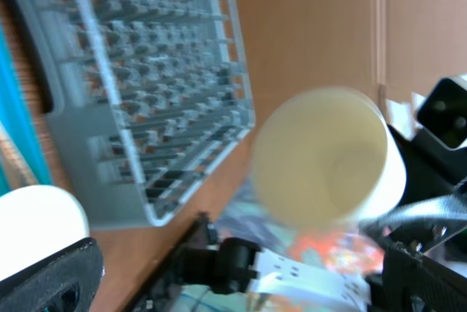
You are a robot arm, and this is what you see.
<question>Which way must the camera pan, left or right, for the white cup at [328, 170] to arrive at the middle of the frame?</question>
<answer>right</answer>
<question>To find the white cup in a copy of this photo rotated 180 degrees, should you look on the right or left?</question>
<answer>left</answer>
